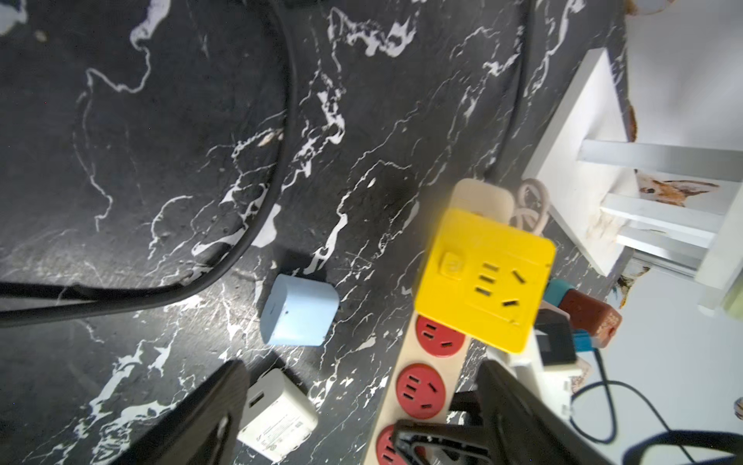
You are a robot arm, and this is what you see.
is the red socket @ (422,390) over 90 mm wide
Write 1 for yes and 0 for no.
0
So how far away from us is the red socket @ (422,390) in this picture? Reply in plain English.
It's 190 mm away.
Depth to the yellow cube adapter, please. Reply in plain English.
Depth: 134 mm.
